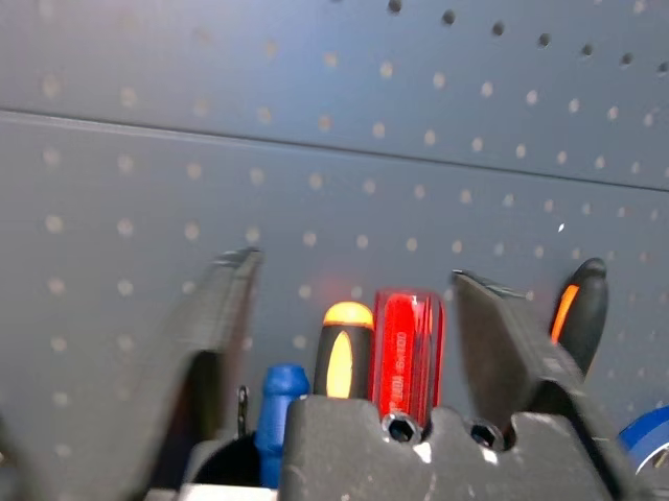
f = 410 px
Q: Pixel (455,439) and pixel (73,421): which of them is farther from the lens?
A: pixel (73,421)
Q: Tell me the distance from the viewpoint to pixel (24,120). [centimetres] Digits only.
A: 14.1
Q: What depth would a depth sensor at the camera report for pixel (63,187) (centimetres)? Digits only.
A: 14.8
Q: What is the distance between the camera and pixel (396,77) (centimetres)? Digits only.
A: 16.4
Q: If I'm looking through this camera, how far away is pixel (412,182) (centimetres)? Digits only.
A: 17.5
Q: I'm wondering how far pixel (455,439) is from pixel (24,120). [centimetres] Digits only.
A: 16.3
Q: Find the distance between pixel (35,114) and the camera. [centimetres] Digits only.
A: 14.1
